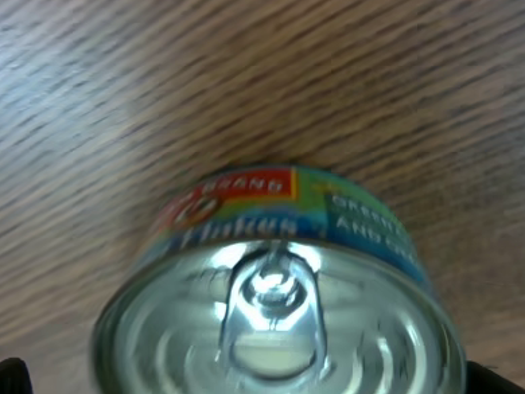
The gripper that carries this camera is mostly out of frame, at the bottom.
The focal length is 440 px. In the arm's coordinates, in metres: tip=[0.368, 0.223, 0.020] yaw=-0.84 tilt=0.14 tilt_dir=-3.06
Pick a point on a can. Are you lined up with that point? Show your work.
Can: at (279, 351)
Where the gripper would land: (239, 380)
Offset right in the image: about 0.008 m
Offset up in the image: about 0.013 m
Image right, in the arm's axes = (cos(yaw), sin(yaw)) = (cos(-0.84), sin(-0.84)) = (0.667, -0.745)
Image up, in the arm's axes = (-sin(yaw), cos(yaw)) = (0.745, 0.667)
Move = offset right * image right + offset up * image up = 0.008 * (0.667, -0.745) + 0.013 * (0.745, 0.667) = (0.015, 0.003) m
New position = tip + move = (0.368, 0.223) + (0.015, 0.003) = (0.383, 0.226) m
Length of the move = sqrt(0.015^2 + 0.003^2) = 0.015 m
Lined up (within 0.02 m)? 0.015 < 0.02, so yes
